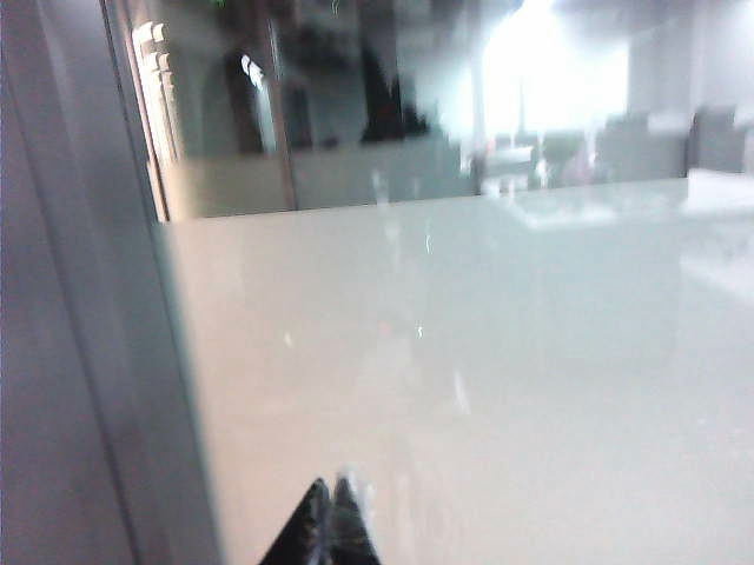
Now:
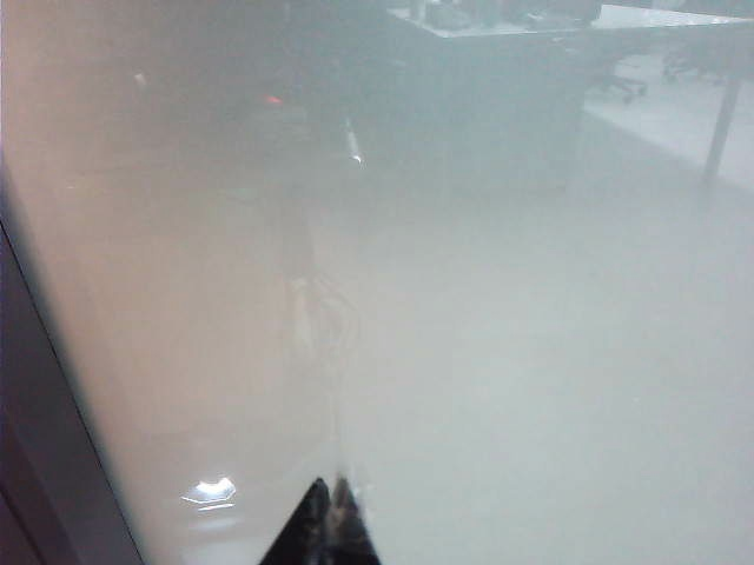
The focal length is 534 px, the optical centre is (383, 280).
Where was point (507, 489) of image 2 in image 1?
out of view
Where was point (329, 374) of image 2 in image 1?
out of view
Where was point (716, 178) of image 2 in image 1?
out of view
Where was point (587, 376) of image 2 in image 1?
out of view
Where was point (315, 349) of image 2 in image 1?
out of view
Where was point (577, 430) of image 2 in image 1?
out of view
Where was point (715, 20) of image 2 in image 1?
out of view
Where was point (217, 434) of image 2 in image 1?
out of view
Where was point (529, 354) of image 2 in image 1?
out of view
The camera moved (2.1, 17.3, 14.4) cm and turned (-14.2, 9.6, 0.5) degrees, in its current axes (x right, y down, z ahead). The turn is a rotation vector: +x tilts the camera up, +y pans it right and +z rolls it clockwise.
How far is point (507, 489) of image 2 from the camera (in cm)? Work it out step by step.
Same point in image 1: out of view, so can't triangulate
Estimated depth ≈ 38.8 cm
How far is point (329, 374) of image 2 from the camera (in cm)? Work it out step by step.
Same point in image 1: out of view, so can't triangulate
Estimated depth ≈ 33.8 cm
